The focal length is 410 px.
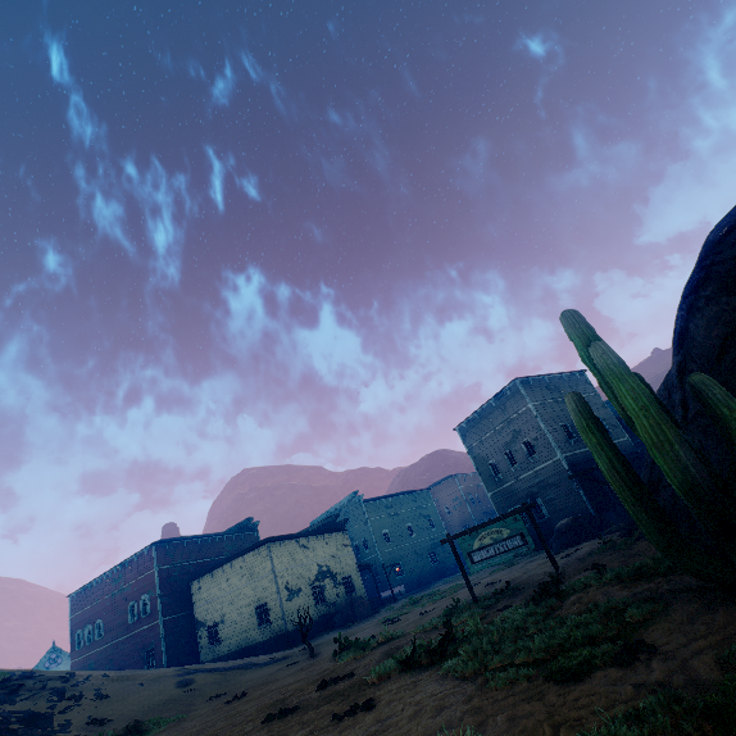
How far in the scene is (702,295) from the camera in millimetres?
8201

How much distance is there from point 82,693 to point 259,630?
46.8ft

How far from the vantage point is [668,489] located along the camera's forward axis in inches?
430

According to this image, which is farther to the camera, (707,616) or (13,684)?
(13,684)

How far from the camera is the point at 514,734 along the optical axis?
143 inches

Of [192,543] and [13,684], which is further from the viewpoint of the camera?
[192,543]

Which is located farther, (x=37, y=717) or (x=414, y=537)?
(x=414, y=537)

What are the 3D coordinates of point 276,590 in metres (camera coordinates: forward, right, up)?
(29.07, -6.70, -16.23)

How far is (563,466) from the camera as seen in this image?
90.5ft

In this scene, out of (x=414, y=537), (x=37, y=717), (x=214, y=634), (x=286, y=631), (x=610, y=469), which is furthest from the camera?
(x=414, y=537)

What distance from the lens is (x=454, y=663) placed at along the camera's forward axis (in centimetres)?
657

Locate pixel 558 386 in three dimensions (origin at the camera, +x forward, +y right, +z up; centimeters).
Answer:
(3199, 1454, -156)

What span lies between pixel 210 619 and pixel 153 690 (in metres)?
17.0

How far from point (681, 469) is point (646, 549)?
754 centimetres

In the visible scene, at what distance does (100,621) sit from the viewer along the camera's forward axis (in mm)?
36911

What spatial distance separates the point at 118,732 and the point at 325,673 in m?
6.79

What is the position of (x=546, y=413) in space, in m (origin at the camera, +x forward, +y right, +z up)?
(29.66, 12.70, -3.37)

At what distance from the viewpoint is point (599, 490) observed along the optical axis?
27.3 metres

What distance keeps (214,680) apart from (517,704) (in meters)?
18.3

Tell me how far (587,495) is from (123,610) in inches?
1553

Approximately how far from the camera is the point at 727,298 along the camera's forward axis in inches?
299

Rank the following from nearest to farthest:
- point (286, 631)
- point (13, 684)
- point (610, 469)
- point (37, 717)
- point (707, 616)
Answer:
point (707, 616) < point (610, 469) < point (37, 717) < point (13, 684) < point (286, 631)

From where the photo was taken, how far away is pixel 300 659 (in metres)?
16.7
